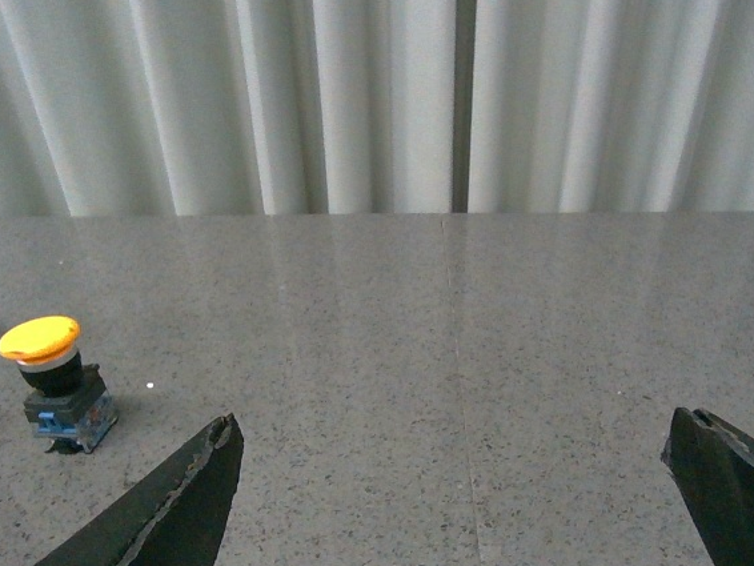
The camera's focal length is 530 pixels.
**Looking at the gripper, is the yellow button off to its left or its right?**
left

